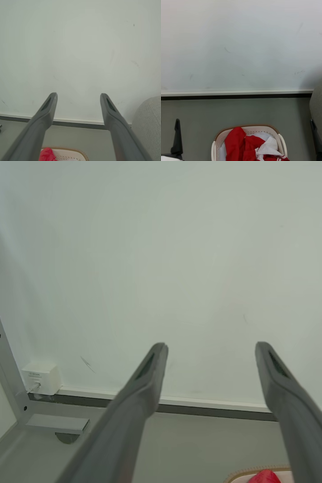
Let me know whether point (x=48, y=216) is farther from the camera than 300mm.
Yes.
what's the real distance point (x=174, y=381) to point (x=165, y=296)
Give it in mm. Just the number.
284
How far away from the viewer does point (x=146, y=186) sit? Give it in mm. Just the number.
510
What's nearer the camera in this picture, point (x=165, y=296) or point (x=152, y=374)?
point (x=152, y=374)
